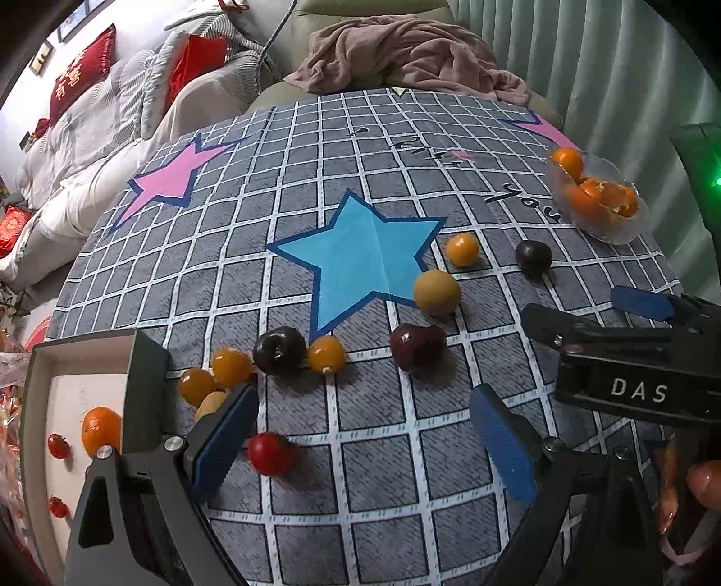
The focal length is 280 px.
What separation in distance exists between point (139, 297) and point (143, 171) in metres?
0.32

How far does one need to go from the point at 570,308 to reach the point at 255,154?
0.36 m

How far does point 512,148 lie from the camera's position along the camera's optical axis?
0.27 metres

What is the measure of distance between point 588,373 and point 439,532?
100 millimetres

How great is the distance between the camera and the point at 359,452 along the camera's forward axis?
0.407 feet

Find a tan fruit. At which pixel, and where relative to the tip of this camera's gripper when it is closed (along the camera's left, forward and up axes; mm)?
[437, 292], offset (-40, 16, 43)

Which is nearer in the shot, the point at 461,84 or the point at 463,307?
the point at 463,307

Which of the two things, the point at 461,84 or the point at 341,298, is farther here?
the point at 461,84

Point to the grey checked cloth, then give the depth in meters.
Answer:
(370,450), 0.124 meters

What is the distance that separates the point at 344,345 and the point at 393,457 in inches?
2.64

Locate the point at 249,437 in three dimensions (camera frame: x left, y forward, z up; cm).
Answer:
(6.1, 12.9, -6.9)

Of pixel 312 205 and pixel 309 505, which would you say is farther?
pixel 312 205

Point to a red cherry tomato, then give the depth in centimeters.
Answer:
(270, 453), 10.8 centimeters

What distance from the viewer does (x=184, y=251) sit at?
205 mm

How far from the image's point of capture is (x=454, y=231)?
0.645 feet

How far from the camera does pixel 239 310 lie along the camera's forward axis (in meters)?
0.17

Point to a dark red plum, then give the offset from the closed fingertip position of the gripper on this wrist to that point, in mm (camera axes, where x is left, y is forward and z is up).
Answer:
(416, 345), offset (-26, 1, 17)

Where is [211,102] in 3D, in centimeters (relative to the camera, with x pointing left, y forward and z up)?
(43.5, 53.9, 58.7)

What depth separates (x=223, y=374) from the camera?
131mm

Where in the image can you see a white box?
(72,392)

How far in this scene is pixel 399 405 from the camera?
13.6cm

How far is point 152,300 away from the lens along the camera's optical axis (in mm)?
179
